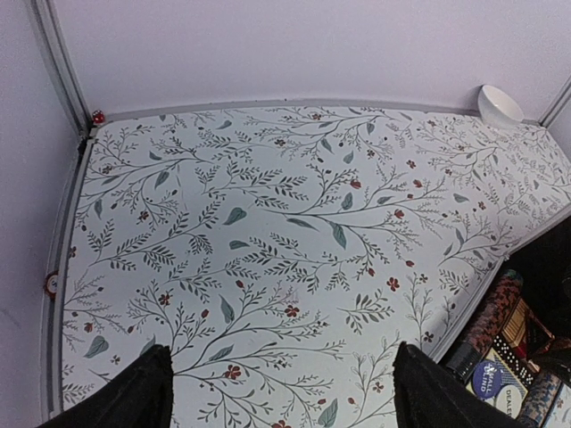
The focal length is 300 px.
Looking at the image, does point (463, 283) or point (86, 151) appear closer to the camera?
point (463, 283)

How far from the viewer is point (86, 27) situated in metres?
0.33

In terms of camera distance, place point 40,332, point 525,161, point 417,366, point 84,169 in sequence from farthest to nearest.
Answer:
point 525,161, point 84,169, point 40,332, point 417,366

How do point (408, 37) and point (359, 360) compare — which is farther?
point (408, 37)

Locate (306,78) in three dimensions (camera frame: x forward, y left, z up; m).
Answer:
(0.499, -0.042, 0.231)

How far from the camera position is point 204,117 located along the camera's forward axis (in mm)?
462

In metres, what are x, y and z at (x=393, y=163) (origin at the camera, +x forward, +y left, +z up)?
(0.452, -0.172, 0.072)

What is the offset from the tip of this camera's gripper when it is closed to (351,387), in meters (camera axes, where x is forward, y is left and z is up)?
(0.179, -0.071, -0.132)

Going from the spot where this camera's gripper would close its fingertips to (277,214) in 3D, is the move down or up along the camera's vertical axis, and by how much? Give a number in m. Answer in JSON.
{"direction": "up", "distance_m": 0.046}

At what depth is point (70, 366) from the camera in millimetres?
243

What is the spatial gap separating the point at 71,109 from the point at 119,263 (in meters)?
0.30

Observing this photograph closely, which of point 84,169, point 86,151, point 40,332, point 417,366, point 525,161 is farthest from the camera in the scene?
point 525,161

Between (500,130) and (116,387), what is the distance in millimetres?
783

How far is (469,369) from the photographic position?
0.25m

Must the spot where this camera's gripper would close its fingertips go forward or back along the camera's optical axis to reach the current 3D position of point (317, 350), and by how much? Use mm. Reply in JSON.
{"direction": "forward", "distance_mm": 199}

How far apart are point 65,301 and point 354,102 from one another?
21.78 inches

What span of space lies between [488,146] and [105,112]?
748 mm

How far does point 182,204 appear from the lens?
14.60 inches

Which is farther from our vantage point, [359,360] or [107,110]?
[107,110]

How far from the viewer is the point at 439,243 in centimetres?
38.1

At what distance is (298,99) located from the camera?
21.01 inches

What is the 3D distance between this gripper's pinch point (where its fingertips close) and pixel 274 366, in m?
0.21

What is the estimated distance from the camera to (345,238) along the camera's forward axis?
37.0 centimetres

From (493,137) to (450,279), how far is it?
40.0cm

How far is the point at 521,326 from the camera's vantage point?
0.962ft

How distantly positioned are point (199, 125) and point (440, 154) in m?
0.41

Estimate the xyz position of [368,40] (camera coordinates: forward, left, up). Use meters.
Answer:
(0.446, -0.144, 0.286)
